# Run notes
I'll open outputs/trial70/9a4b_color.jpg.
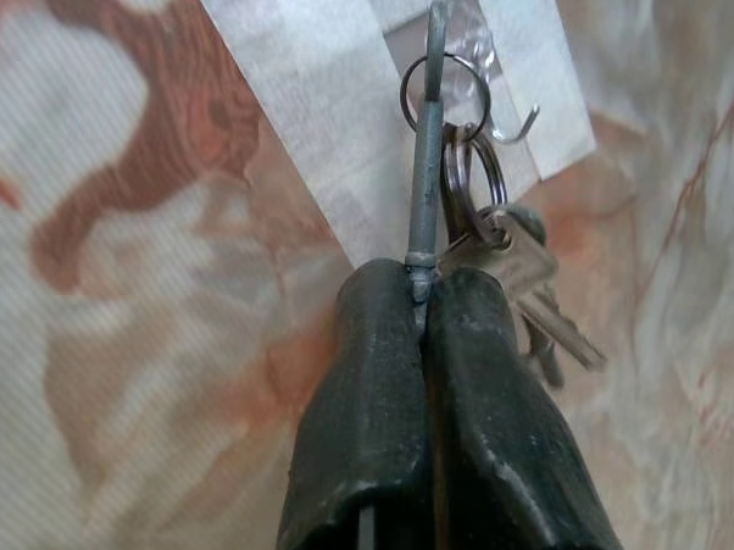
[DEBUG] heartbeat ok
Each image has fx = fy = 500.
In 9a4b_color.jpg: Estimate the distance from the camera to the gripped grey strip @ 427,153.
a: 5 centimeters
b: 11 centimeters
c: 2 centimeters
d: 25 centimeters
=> b
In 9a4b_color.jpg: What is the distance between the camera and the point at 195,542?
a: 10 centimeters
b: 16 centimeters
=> a
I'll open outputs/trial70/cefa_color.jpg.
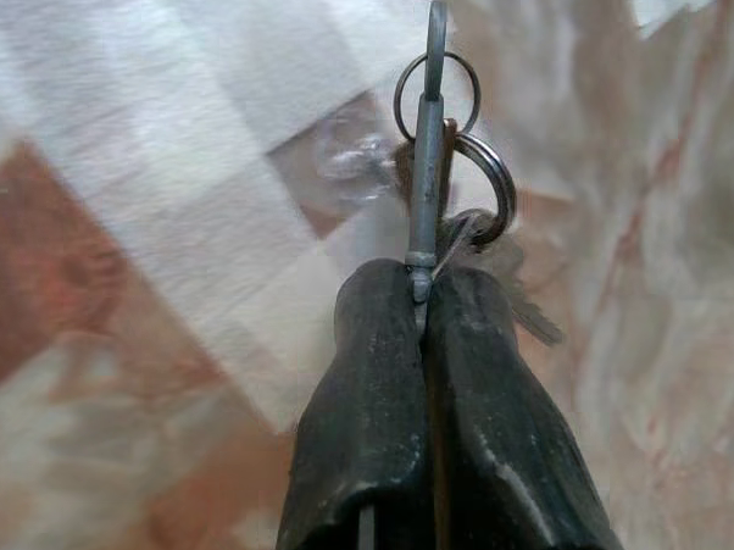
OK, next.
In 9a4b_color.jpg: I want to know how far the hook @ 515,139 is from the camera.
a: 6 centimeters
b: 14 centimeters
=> b
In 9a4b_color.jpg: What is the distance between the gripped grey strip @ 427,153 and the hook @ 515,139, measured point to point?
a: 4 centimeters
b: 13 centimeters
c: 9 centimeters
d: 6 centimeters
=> a
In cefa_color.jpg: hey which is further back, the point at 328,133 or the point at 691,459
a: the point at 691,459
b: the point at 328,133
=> a
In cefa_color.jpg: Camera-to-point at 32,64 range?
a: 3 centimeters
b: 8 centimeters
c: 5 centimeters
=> b
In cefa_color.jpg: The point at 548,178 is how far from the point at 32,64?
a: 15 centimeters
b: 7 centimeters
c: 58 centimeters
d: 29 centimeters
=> a
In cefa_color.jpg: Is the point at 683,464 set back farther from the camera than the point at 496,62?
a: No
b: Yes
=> b
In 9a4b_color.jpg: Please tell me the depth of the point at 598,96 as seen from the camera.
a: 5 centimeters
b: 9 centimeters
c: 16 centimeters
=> c
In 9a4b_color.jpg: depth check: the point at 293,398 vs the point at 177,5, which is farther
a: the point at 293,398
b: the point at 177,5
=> a
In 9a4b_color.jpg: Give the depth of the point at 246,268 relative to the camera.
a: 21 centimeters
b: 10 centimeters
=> b
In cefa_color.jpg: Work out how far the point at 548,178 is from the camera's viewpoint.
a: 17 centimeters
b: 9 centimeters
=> a
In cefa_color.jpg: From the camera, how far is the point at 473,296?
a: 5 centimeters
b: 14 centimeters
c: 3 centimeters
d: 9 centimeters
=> d
